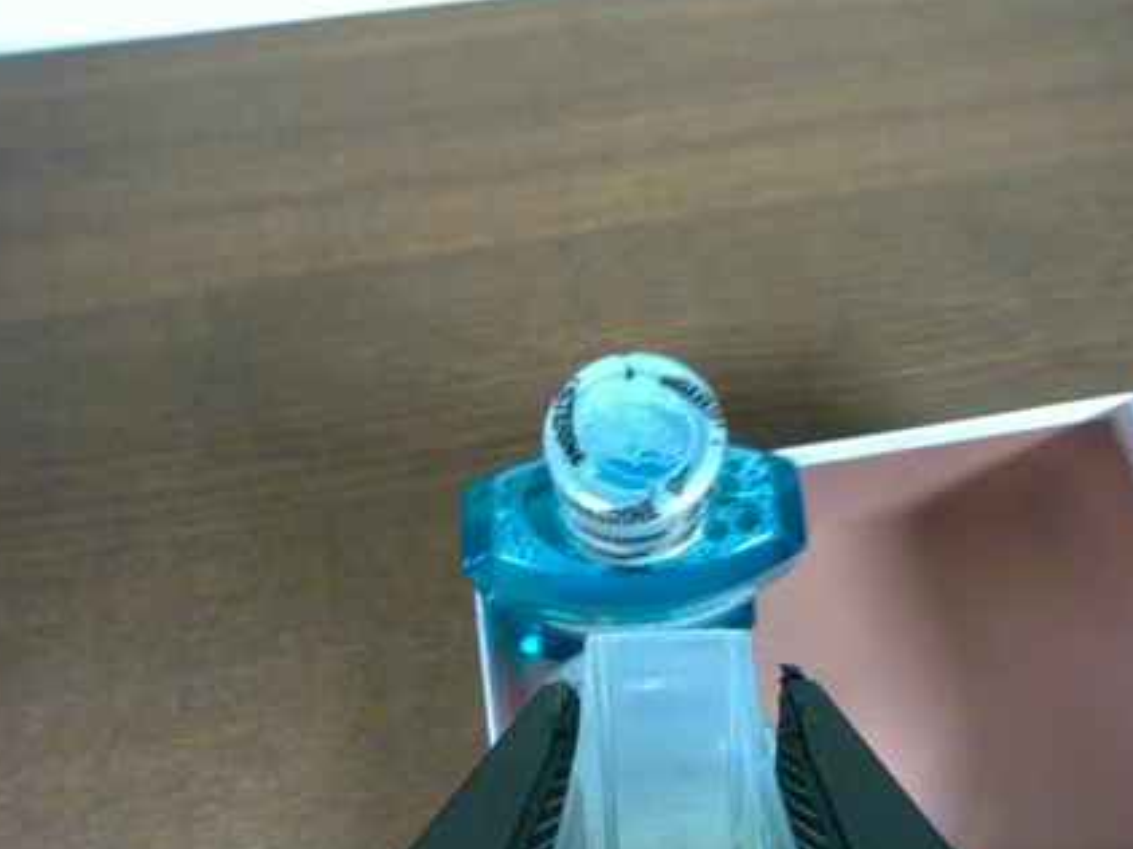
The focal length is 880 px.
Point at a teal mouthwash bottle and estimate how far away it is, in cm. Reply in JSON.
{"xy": [629, 503], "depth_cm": 14.7}
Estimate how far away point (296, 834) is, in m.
0.28
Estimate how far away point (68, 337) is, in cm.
34.8
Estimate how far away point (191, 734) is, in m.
0.29
